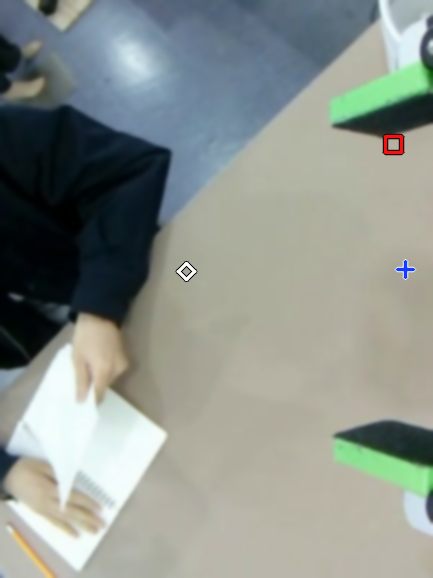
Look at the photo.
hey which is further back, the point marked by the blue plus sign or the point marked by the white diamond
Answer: the point marked by the white diamond
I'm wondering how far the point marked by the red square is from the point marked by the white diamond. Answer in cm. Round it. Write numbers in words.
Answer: thirty-two centimetres
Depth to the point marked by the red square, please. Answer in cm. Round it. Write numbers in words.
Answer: sixty-two centimetres
